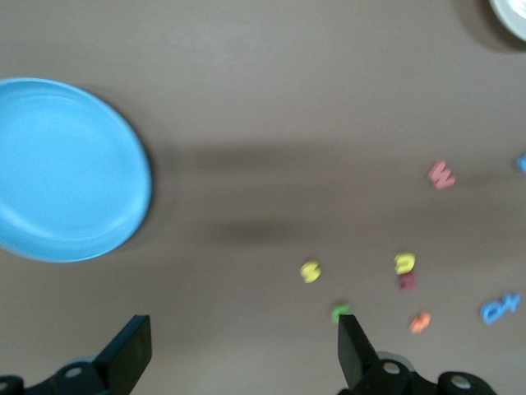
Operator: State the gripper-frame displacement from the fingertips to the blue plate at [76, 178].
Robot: Left 8.0 inches, up 2.8 inches, forward 7.8 inches
